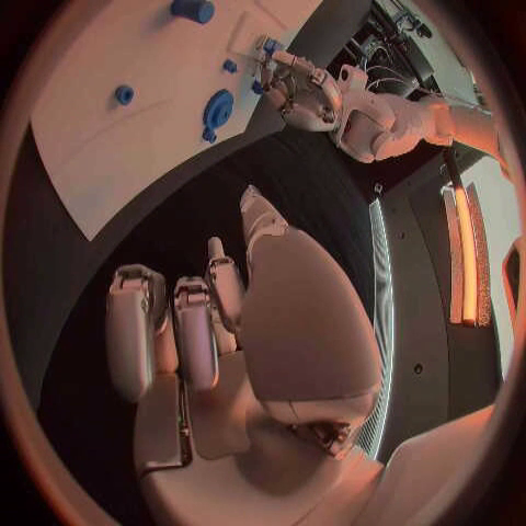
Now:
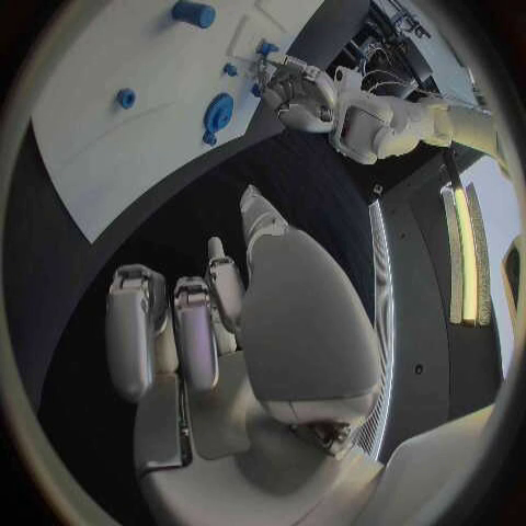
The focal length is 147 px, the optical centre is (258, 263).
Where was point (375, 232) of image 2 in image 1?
[375, 231]
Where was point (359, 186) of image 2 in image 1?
[360, 185]
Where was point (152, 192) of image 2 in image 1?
[151, 190]
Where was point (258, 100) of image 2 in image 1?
[258, 97]
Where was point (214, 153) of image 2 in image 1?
[213, 151]
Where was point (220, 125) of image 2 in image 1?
[220, 122]
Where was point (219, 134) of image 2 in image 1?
[219, 131]
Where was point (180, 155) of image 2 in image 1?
[179, 152]
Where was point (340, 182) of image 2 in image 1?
[340, 181]
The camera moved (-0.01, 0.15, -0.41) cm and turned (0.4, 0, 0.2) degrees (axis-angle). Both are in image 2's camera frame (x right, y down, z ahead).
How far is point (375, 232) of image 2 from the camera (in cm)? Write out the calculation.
Same point in image 1: (375, 231)
Lens distortion: too large to triangulate
Depth by eye ≈ 182.1 cm
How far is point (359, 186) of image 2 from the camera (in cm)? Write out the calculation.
Same point in image 1: (360, 185)
Lens distortion: too large to triangulate
Depth by eye ≈ 219.6 cm
